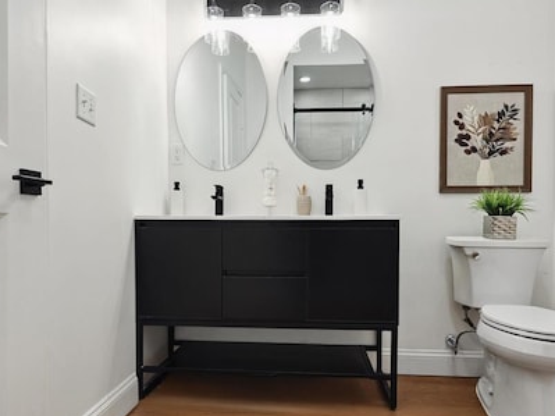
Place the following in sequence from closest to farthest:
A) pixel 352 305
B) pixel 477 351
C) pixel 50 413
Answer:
pixel 50 413 < pixel 352 305 < pixel 477 351

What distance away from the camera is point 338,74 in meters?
1.96

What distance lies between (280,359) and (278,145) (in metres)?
1.09

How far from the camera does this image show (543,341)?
117 cm

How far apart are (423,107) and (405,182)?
1.28 ft

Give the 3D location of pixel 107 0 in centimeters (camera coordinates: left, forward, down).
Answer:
(63, 143, -76)

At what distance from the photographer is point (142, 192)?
5.50ft

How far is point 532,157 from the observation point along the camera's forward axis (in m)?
1.87

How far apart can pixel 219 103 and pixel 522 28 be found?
1565 millimetres

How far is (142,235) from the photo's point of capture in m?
1.57

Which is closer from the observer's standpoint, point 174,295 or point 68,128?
point 68,128

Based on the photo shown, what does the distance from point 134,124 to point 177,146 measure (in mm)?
395

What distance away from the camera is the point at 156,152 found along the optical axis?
1.87 m

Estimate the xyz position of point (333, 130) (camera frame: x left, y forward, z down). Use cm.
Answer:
(-29, 195, -39)

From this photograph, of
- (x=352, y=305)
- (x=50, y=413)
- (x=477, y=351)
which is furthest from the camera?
(x=477, y=351)

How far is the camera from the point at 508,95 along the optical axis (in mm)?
1892

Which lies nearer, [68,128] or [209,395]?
[68,128]

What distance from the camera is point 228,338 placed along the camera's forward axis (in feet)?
6.37

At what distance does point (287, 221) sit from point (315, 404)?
0.80 metres

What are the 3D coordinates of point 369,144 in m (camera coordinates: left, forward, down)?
(-0.47, 1.93, -0.32)

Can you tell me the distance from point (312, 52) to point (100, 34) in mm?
1040

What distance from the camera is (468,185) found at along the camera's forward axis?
187 cm

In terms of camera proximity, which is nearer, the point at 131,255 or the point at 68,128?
the point at 68,128
